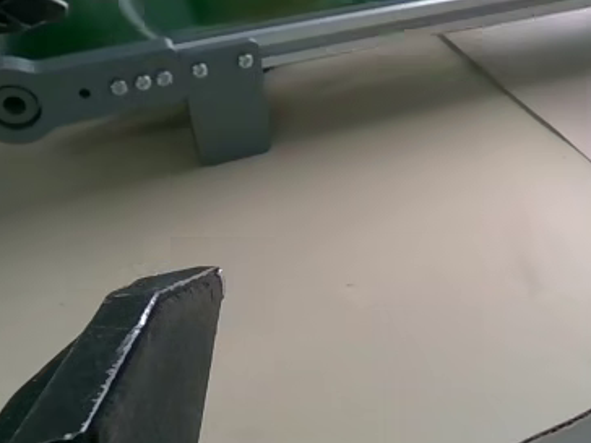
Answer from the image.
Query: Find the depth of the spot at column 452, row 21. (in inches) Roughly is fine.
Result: 13 inches.
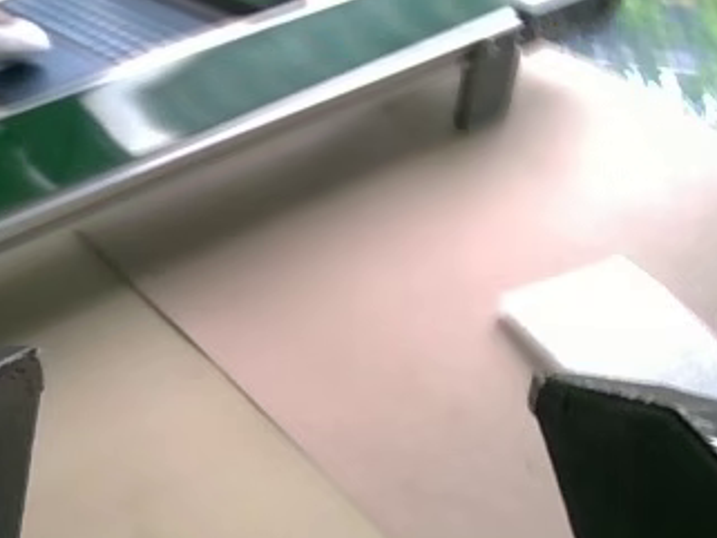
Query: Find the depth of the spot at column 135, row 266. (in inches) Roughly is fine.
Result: 18 inches.
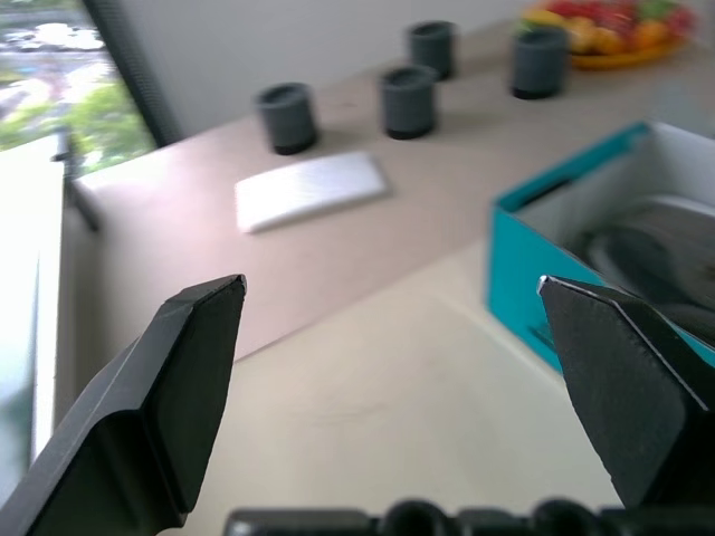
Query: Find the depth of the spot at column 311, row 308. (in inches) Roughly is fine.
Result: 13 inches.
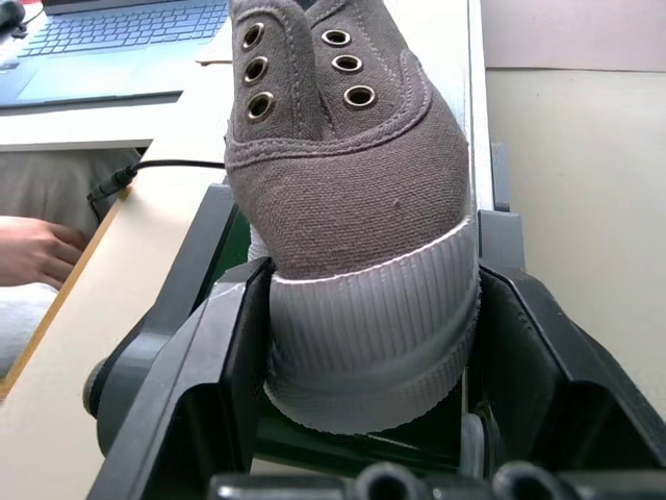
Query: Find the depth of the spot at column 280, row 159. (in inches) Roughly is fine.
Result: 3 inches.
